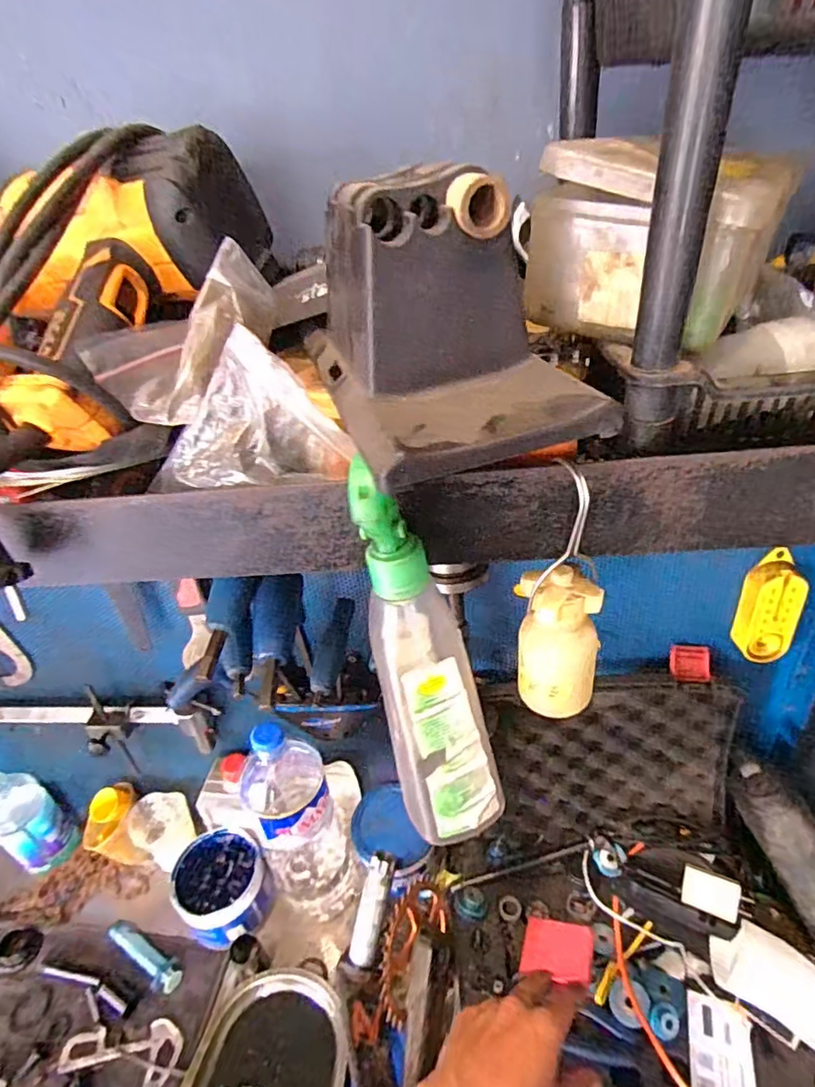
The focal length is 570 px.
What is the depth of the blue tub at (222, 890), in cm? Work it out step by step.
Edges: (222, 829), (222, 951)
True size: about 14.8 cm
Size in pixels = 951 - 829 = 122 px
Distance from the camera = focal length * true size / size in pixels = 570 * 14.8 / 122 = 69.1 cm
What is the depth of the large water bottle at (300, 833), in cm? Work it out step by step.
Edges: (256, 724), (335, 918)
True size: about 23.5 cm
Size in pixels = sqrt((335 - 256)^2 + (918 - 724)^2) = 209 px
Distance from the camera = focal length * true size / size in pixels = 570 * 23.5 / 209 = 64.1 cm
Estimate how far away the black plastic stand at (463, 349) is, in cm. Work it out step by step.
Edges: (361, 181), (505, 460)
True size: about 12.1 cm
Size in pixels = sqrt((505 - 361)^2 + (460 - 181)^2) = 314 px
Distance from the camera = focal length * true size / size in pixels = 570 * 12.1 / 314 = 22.0 cm
